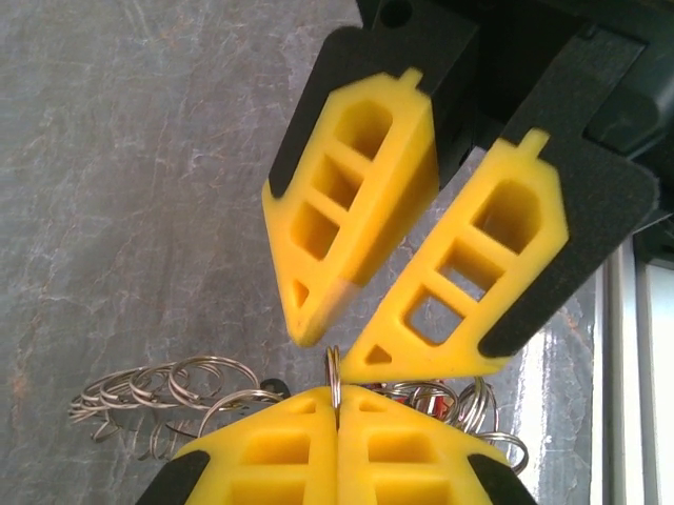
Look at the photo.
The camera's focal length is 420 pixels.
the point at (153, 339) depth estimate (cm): 28.2
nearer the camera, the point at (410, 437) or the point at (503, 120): point at (410, 437)
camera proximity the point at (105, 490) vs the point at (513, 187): point at (513, 187)
